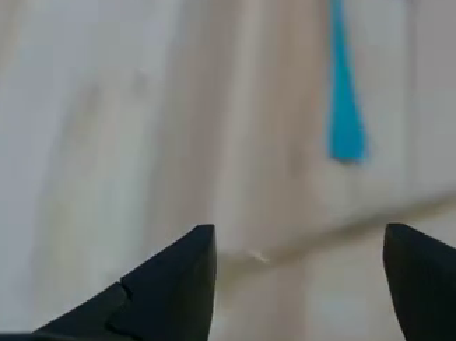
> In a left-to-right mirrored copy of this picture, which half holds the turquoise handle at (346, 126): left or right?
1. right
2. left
2
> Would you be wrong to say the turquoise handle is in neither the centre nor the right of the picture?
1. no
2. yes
2
